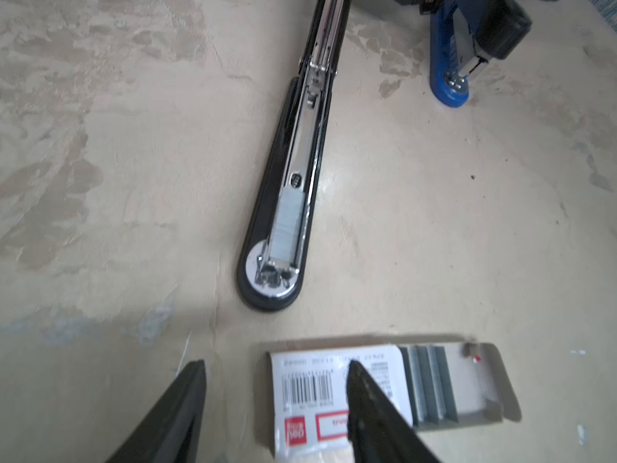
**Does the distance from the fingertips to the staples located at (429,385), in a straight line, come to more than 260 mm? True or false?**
False

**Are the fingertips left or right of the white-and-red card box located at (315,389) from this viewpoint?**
Left

